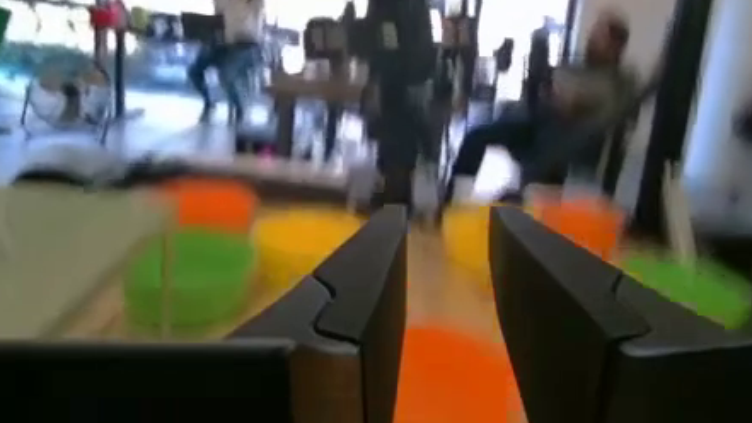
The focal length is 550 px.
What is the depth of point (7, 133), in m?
4.13
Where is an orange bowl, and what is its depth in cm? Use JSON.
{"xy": [214, 202], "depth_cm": 66.6}
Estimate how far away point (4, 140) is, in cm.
400.2
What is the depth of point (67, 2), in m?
4.18
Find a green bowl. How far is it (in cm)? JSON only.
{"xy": [701, 285], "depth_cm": 58.5}
